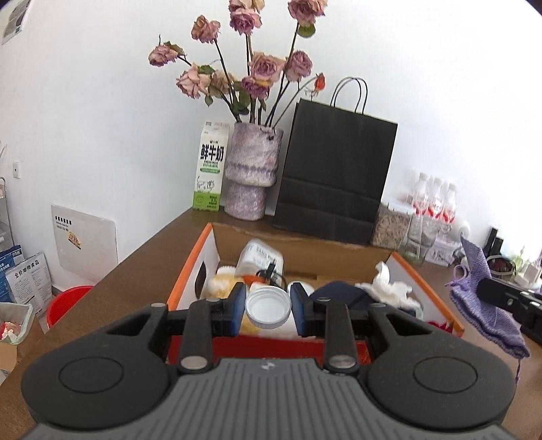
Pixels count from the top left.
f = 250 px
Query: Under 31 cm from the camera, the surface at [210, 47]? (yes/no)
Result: No.
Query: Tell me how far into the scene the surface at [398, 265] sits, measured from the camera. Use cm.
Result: About 40 cm.
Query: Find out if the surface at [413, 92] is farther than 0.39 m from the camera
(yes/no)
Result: Yes.
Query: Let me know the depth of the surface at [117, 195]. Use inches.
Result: About 31 in.
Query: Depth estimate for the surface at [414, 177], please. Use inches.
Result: About 27 in.
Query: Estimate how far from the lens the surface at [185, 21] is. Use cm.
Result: About 58 cm.
